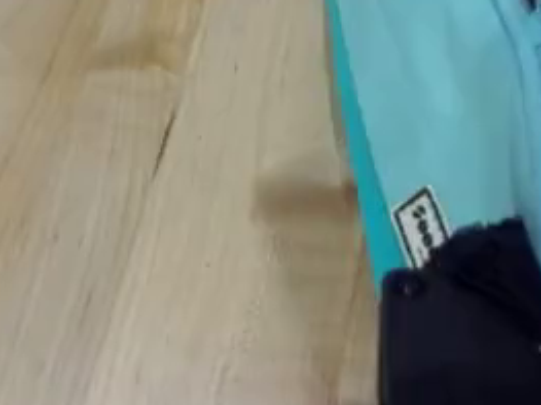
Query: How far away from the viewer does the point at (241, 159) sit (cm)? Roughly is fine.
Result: 31 centimeters
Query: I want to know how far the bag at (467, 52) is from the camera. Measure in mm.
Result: 204 millimeters
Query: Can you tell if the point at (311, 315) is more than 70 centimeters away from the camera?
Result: no
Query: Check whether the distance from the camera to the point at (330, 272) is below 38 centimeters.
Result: yes
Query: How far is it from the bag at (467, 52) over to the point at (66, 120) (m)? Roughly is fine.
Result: 0.20 meters
